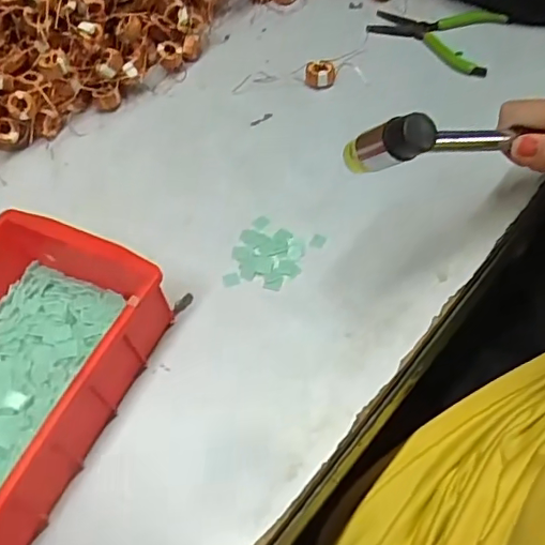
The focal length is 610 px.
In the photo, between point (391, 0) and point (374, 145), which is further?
point (391, 0)

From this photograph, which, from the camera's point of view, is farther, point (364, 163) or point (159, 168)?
point (159, 168)

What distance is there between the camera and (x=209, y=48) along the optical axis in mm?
573

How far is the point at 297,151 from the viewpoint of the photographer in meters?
0.502

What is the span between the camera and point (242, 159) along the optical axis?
1.666 ft

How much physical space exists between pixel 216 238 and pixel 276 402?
0.448ft

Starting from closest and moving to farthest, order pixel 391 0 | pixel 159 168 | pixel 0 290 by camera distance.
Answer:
pixel 0 290 < pixel 159 168 < pixel 391 0

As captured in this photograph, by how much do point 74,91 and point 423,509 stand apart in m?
0.434

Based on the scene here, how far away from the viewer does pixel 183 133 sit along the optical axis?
0.520 m

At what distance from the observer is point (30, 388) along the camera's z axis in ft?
1.315

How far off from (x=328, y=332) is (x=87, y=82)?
0.982 ft

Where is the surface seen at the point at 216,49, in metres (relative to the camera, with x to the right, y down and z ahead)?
(-0.053, -0.210, 0.572)

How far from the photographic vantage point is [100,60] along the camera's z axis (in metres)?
0.517

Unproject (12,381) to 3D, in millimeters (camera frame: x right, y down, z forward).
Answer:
(-172, 72, 402)

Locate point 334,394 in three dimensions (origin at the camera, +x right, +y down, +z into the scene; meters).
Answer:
(0.039, 0.077, 0.390)

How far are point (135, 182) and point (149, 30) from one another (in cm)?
14.6

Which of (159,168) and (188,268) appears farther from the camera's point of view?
(159,168)

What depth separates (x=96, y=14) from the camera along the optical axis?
1.700ft

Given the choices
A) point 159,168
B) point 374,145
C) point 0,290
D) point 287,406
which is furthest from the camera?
point 159,168

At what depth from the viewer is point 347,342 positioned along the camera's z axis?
40.7cm

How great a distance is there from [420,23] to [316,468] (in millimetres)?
407

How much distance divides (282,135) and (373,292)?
0.553ft

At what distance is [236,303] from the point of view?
43.2 centimetres
